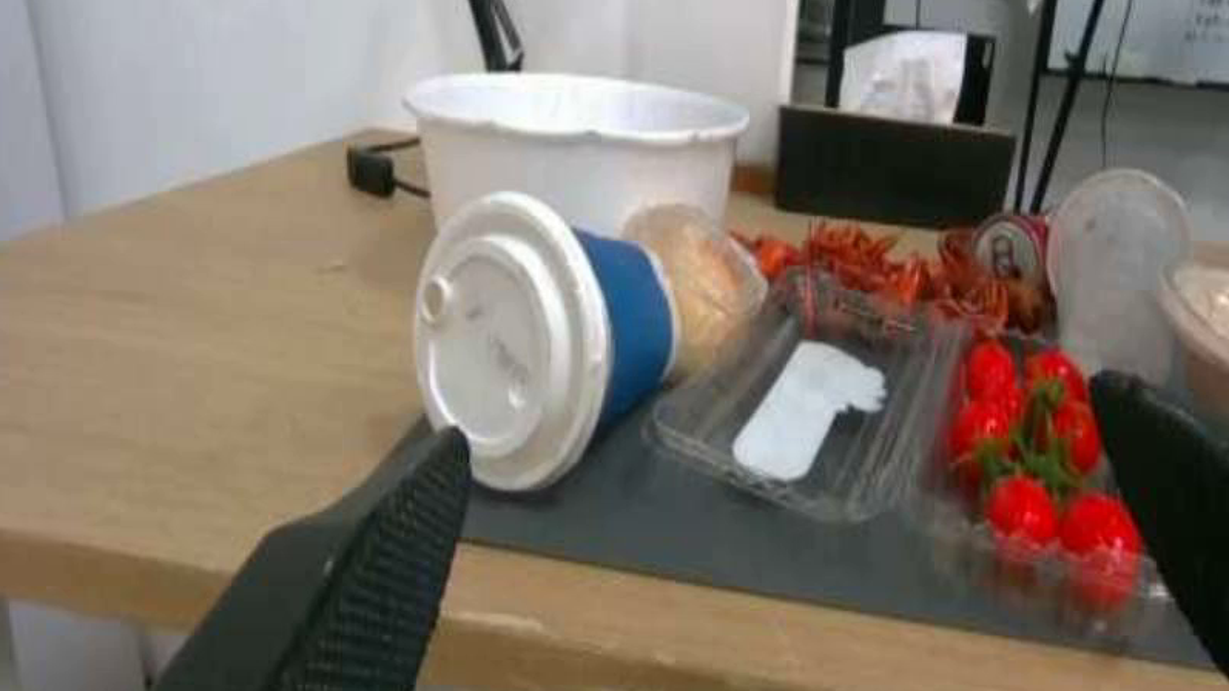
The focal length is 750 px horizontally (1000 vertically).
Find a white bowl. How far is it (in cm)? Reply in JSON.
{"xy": [572, 145], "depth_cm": 39.8}
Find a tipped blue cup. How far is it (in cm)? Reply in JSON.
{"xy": [551, 329], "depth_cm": 27.0}
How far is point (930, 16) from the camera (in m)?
2.509
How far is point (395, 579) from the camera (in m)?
0.094
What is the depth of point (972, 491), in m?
0.324
